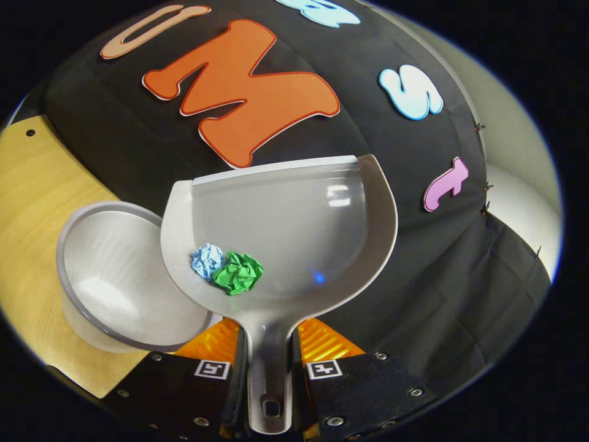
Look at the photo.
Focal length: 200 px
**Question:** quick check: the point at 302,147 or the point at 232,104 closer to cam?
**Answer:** The point at 232,104

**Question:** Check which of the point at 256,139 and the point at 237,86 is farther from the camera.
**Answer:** The point at 256,139

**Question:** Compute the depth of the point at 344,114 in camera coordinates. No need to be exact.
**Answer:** 39 centimeters

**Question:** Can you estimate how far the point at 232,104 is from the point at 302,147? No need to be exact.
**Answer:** 20 centimeters

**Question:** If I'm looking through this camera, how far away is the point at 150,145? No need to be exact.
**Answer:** 38 centimeters

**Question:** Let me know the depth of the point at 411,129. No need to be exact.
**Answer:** 43 centimeters

